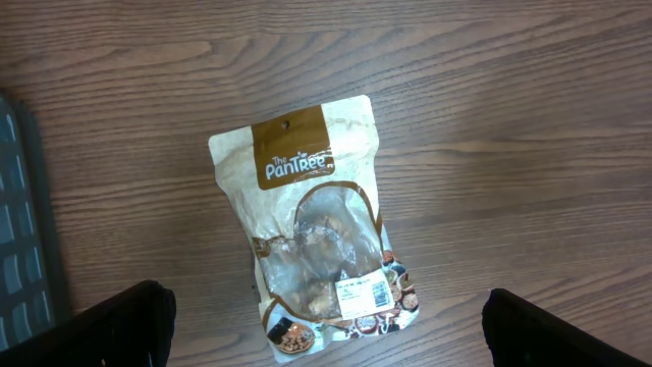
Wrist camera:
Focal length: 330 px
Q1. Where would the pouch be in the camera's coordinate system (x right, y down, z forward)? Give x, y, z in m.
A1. (-0.010, 0.046, 0.301)

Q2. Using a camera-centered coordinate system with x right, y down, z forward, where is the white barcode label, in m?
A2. (0.035, 0.103, 0.302)

